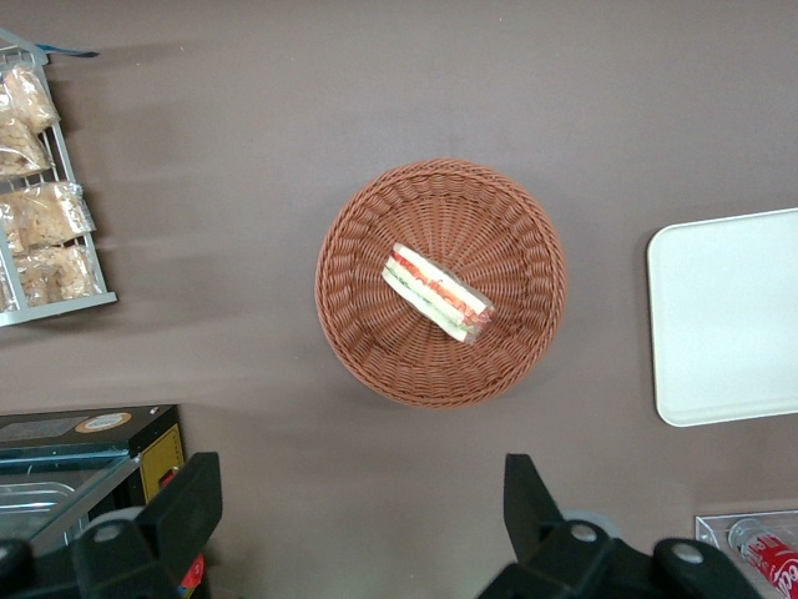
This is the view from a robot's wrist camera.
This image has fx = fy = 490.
> Could you estimate how far the basket at 363,362 is from the camera?
The basket at 363,362 sits about 59.9cm away.
